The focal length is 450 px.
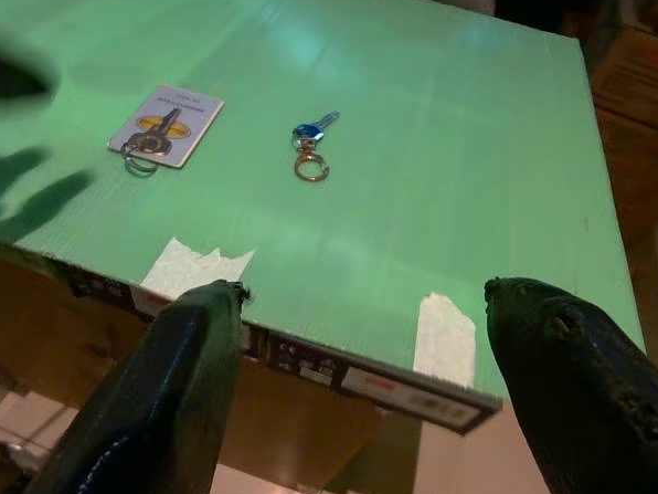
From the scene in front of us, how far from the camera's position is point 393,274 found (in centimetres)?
26.9

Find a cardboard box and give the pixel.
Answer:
[309,419]

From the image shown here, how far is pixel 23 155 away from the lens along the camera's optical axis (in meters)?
0.29

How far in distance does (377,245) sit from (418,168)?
8.6 cm

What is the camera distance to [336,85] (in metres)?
0.39

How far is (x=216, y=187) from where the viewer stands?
294 mm

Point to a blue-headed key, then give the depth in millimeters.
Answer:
[309,144], 324 millimeters

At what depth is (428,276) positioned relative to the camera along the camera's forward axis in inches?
10.69

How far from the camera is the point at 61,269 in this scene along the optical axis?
25.5cm

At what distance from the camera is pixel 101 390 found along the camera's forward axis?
2.51 inches

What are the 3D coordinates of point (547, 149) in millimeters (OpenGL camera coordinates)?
(184, 82, -370)

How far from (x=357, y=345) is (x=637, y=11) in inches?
35.56

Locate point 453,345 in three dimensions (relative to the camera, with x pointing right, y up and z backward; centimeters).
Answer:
(6.9, -5.4, -24.4)

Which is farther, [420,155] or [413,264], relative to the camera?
[420,155]

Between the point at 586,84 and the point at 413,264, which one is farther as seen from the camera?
the point at 586,84

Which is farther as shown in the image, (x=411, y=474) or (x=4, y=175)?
(x=411, y=474)

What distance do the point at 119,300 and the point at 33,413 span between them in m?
0.57

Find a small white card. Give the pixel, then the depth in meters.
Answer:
(191, 104), 0.339 meters

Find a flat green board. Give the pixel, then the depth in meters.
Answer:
(443, 129), 0.368 meters

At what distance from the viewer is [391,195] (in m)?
0.31

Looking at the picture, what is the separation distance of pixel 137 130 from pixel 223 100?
2.90 inches
